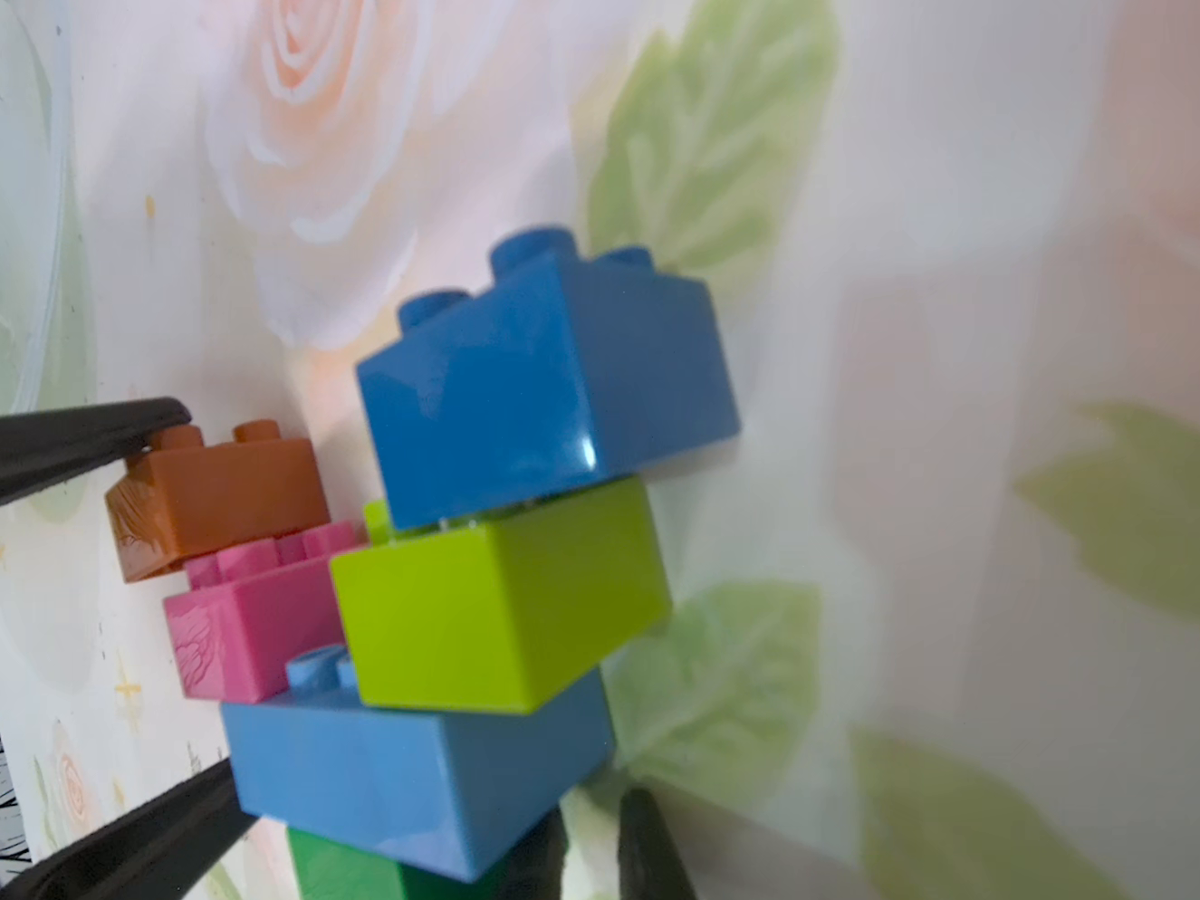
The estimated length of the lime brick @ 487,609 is 0.048 meters.
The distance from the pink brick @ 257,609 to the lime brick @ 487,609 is 0.062 meters.
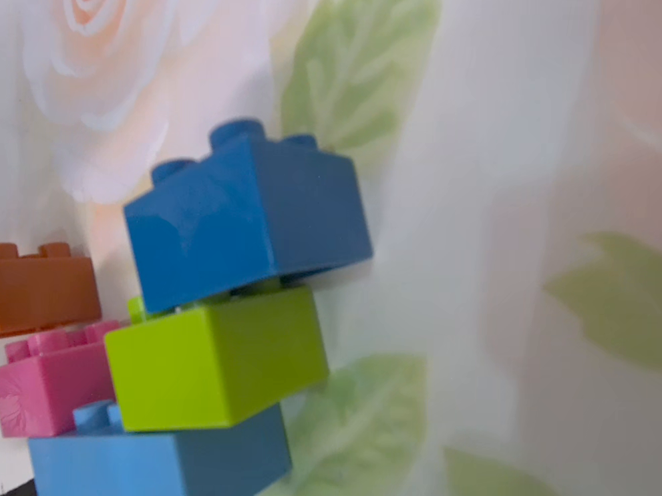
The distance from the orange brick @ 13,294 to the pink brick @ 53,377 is 0.027 meters.
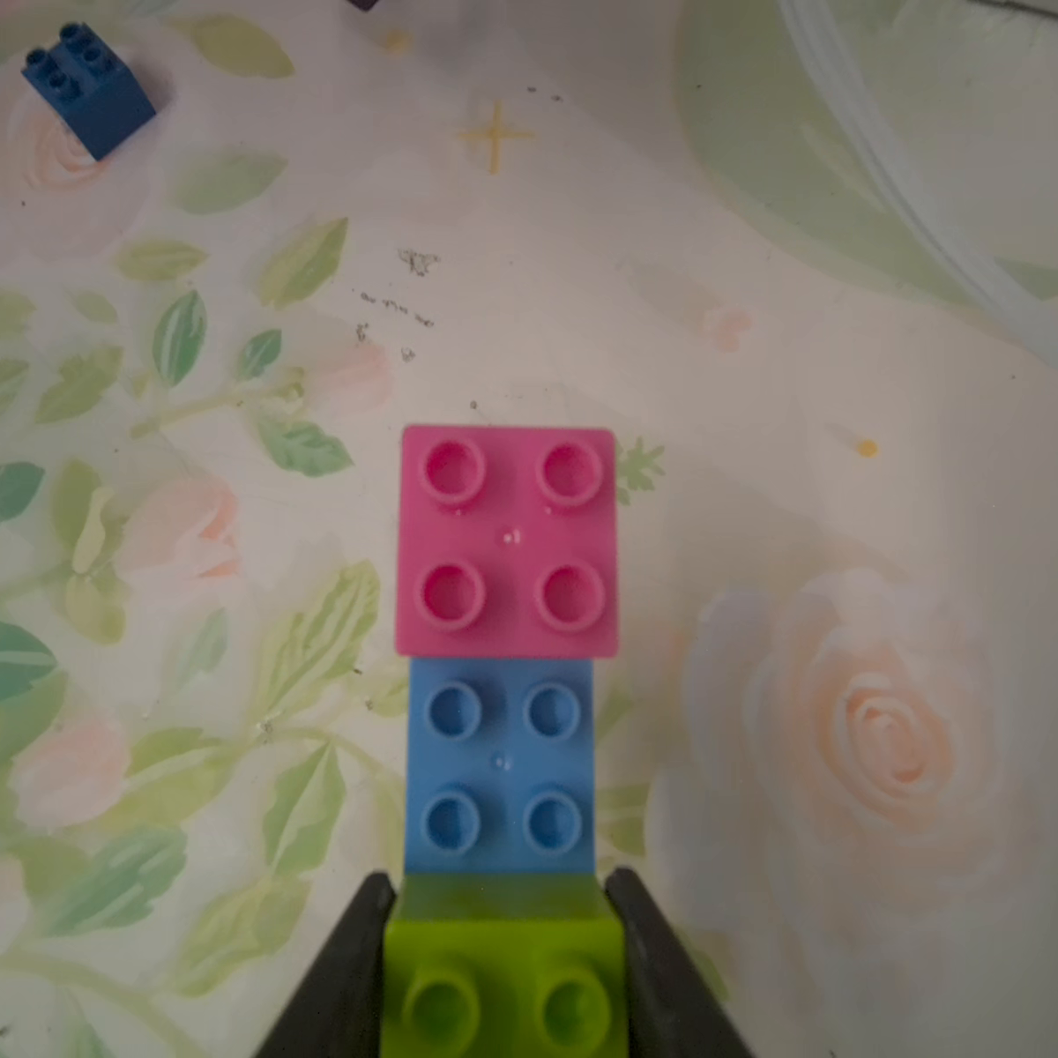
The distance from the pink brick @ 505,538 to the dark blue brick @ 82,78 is 0.287 meters.
